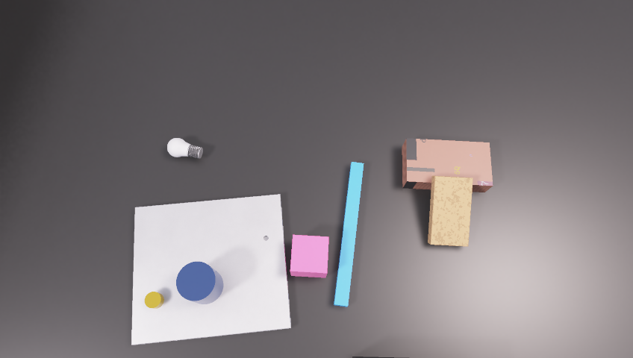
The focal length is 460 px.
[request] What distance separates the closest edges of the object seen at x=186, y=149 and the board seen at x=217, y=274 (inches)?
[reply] 2.0 inches
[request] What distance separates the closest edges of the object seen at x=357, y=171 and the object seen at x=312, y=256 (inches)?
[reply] 0.5 inches
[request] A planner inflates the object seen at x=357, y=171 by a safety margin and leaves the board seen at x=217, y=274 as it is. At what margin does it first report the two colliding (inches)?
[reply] 1.8 inches
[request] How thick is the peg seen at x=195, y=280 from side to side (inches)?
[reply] 1.5 inches
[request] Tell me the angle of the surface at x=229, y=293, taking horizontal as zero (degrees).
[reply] 0 degrees
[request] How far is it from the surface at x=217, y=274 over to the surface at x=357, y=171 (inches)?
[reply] 7.5 inches
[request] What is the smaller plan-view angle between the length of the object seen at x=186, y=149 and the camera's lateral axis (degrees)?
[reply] 14 degrees
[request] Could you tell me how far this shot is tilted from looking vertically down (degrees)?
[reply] 19 degrees
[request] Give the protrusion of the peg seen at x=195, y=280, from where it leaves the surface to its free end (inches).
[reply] 1.8 inches
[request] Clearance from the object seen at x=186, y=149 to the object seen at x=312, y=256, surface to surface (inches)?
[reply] 5.7 inches
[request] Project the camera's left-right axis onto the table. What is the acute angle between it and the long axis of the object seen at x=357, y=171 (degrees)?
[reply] 82 degrees
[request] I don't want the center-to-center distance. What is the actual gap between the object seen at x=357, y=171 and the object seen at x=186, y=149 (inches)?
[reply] 6.8 inches
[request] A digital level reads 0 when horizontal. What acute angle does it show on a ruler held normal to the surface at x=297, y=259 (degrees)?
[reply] 90 degrees
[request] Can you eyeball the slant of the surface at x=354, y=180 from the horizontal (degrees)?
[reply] 1 degree
